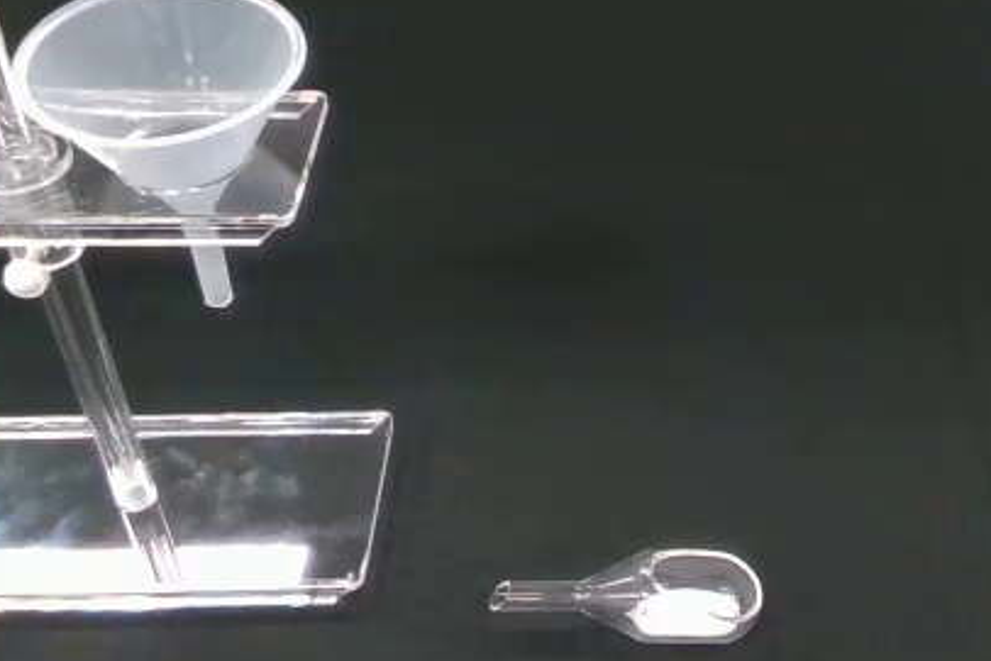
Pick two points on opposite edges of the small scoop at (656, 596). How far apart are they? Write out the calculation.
True size ~ 10.8 cm
Edge pixels: (491, 596), (762, 596)
Size in pixels = 762 - 491 = 271 px
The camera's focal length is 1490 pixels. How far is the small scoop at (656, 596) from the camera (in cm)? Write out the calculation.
Distance from the camera = focal length * true size / size in pixels = 1490 * 10.8 / 271 = 59.4 cm
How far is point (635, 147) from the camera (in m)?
0.825
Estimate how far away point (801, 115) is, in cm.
85.4
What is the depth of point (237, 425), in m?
0.660
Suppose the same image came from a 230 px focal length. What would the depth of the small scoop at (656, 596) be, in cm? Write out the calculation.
Distance from the camera = focal length * true size / size in pixels = 230 * 10.8 / 271 = 9.2 cm
